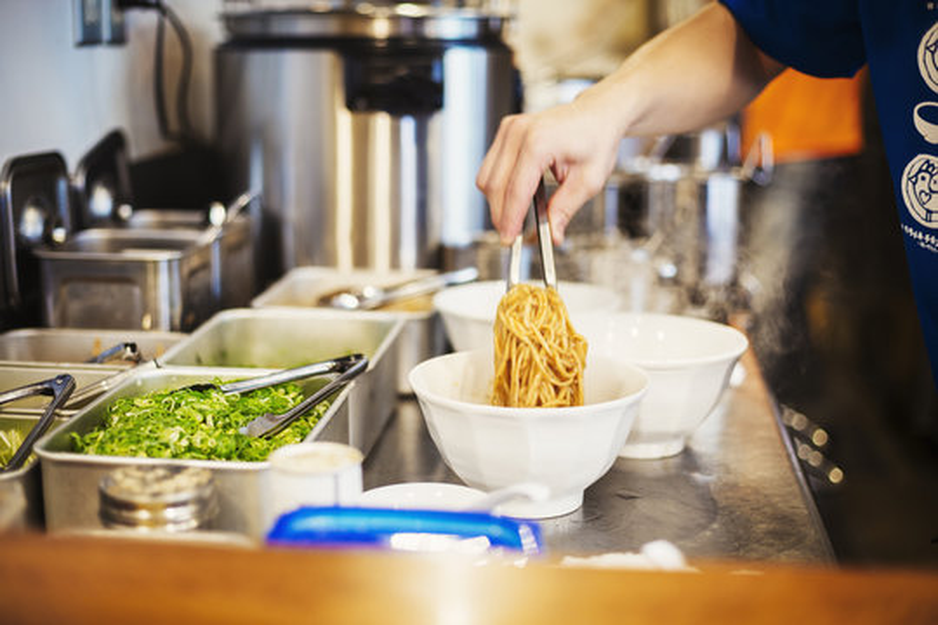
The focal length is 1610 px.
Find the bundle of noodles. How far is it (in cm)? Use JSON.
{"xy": [537, 351], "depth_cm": 143.9}
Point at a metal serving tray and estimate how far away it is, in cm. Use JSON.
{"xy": [230, 478], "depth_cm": 124.9}
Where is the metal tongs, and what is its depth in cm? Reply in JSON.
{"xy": [280, 375], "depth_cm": 150.2}
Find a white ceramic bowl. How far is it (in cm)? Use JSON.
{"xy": [527, 429], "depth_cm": 131.8}
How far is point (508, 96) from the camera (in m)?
2.252
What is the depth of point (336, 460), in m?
1.175
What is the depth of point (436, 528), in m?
1.145
